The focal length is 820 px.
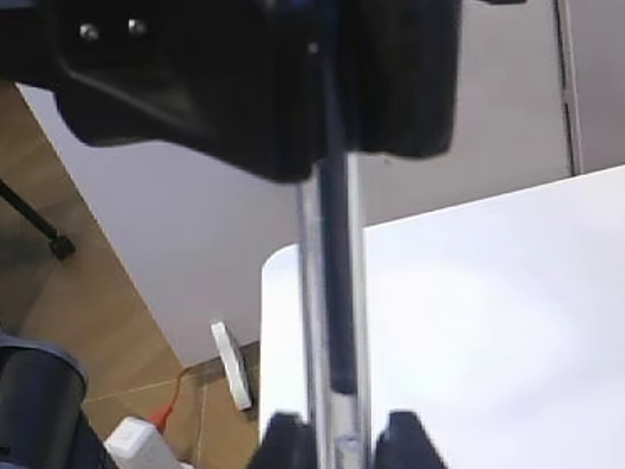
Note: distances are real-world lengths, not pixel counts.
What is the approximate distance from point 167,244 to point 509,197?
3.019 feet

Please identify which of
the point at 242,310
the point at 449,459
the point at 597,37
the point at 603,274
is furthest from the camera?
the point at 242,310

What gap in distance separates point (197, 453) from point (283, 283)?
3.245ft

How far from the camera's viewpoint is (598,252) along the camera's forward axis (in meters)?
0.66

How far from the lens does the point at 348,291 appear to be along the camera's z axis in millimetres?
115

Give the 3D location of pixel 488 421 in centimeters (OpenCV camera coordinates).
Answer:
(12.2, 12.9, 56.4)

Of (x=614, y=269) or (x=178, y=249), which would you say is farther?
(x=178, y=249)

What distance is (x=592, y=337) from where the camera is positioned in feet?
1.95

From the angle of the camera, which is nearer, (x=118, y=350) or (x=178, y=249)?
(x=178, y=249)

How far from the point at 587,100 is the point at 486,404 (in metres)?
0.80

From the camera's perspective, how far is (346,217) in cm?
11.2

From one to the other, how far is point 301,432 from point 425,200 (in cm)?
126.3

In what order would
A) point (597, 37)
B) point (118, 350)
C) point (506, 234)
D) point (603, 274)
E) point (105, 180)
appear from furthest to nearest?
point (118, 350) → point (105, 180) → point (597, 37) → point (506, 234) → point (603, 274)

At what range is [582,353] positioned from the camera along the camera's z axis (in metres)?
0.59

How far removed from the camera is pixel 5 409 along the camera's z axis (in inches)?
17.34

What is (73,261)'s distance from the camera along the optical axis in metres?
2.33

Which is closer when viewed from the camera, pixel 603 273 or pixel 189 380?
pixel 603 273

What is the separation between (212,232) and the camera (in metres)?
1.54

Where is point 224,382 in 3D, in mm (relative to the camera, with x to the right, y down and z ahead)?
(-189, 318, 1768)

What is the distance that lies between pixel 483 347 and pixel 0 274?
2.04 metres

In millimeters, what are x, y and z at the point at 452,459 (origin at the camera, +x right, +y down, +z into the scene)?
(95, 152, 548)

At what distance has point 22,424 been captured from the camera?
1.441 ft

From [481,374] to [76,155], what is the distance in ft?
3.27
